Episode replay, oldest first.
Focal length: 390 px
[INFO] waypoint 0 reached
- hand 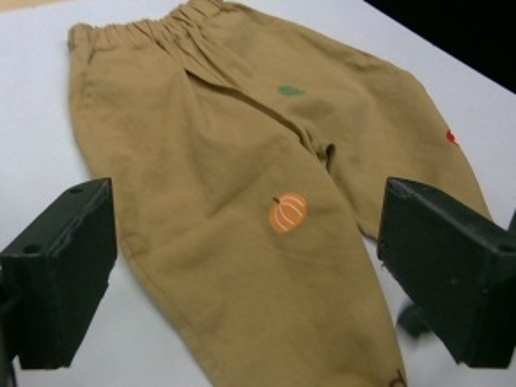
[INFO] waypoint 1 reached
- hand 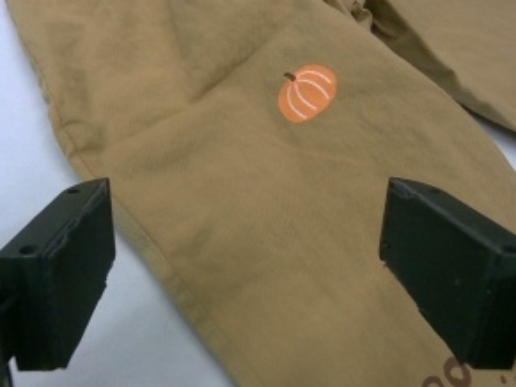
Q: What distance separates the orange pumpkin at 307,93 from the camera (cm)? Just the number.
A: 18.5
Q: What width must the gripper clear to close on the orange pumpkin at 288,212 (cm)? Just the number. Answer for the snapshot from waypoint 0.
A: 2.4
